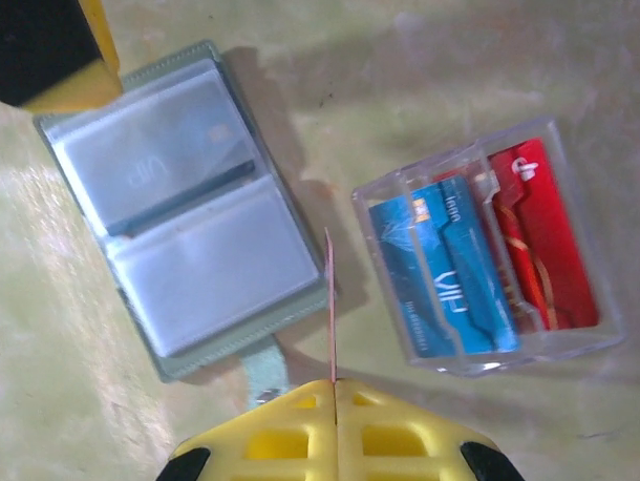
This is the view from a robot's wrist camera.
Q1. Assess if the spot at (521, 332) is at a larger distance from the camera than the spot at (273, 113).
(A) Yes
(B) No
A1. (B) No

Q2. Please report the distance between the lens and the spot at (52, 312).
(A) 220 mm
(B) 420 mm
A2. (A) 220 mm

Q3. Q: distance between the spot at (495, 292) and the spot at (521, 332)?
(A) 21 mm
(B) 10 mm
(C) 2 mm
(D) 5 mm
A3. (A) 21 mm

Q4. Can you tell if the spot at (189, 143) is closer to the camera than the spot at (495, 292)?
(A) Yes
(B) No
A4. (B) No

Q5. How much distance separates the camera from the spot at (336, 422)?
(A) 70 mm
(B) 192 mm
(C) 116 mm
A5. (A) 70 mm

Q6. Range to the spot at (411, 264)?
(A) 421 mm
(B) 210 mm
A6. (B) 210 mm

